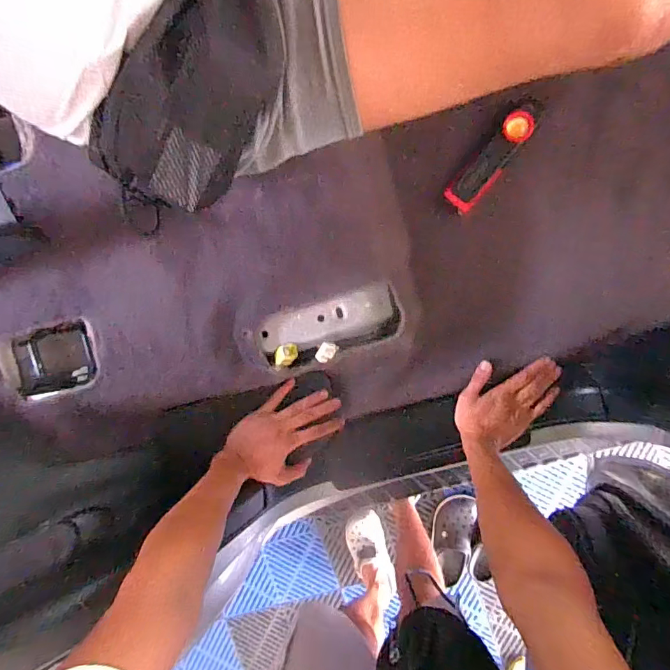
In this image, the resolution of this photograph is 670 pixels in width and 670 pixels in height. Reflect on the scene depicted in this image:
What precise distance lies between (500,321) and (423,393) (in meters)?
0.164

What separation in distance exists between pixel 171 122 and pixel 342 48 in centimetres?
15.4

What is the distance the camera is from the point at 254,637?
1.365 meters

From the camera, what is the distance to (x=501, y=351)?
2.270ft

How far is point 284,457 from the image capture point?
25.63 inches

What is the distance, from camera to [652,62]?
1.902 feet

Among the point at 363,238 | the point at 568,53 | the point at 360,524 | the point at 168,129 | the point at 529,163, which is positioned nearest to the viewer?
the point at 568,53

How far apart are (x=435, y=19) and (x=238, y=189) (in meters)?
0.287

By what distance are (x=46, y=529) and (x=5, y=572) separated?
0.180ft

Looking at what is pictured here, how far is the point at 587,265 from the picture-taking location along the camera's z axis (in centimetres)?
65.3

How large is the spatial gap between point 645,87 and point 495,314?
346 millimetres

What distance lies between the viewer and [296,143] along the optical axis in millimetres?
431

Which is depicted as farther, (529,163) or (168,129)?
(529,163)

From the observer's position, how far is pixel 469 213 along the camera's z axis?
0.654 metres

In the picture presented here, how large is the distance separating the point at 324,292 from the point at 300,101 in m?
0.231

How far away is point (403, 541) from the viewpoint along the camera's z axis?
1.052m

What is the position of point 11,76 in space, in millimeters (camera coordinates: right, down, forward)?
(-248, -197, 344)

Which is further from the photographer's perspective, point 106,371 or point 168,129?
point 106,371

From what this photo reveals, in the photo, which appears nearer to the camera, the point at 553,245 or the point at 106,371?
the point at 106,371

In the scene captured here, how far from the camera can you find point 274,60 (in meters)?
0.370

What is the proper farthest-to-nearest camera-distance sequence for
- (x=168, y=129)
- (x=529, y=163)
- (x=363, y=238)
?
(x=529, y=163) > (x=363, y=238) > (x=168, y=129)

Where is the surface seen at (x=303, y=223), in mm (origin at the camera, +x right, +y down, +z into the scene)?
(-38, -136, 545)

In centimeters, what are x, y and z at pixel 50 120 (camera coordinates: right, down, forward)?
(-24.3, -18.3, 38.3)
